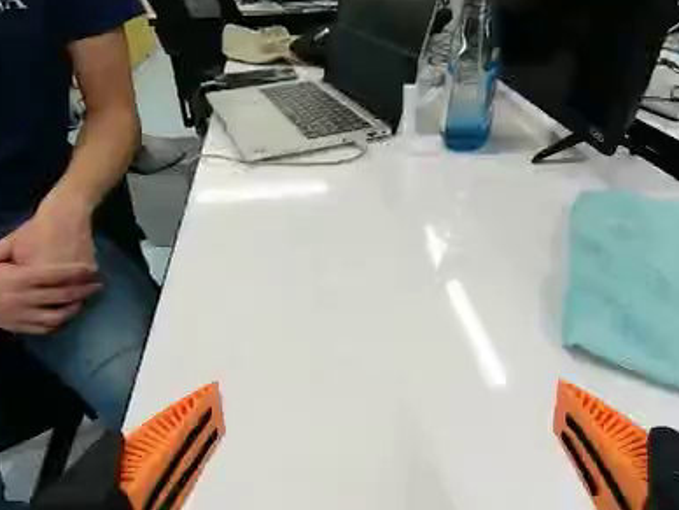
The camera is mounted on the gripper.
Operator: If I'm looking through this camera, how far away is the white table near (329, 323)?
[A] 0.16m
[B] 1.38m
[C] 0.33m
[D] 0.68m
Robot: C
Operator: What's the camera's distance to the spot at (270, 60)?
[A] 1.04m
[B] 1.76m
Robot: A
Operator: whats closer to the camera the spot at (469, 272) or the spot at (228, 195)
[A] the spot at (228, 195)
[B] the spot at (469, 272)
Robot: B
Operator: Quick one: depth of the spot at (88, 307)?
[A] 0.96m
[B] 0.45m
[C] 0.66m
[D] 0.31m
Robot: C
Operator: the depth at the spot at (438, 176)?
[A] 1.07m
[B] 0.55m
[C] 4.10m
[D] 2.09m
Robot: B
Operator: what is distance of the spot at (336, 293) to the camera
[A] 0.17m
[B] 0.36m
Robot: B
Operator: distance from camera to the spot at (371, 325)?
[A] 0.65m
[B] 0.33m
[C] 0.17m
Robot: B
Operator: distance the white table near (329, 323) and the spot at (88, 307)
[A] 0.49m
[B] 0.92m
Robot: A
